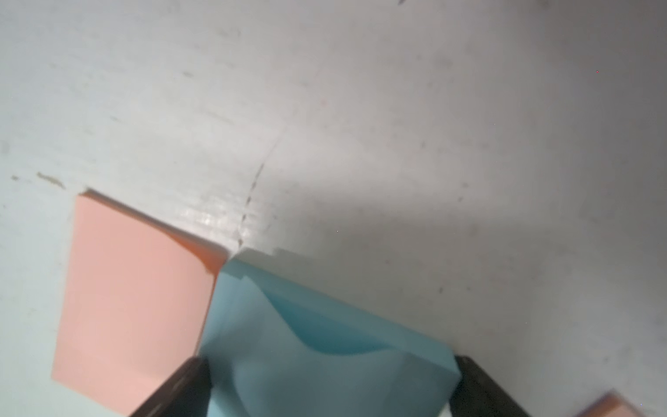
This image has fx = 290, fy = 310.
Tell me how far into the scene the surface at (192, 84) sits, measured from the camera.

79 mm.

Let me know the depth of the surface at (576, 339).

93 mm.

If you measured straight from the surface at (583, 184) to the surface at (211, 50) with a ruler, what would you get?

105 mm.

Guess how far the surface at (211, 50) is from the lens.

77 mm.

